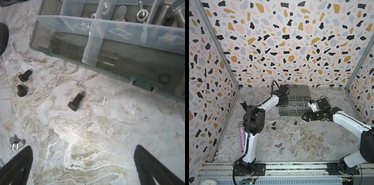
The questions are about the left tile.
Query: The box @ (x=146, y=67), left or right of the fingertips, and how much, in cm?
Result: Best guess: 10.3 cm to the right.
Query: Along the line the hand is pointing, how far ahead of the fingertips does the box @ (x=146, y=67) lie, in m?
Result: Roughly 0.110 m.
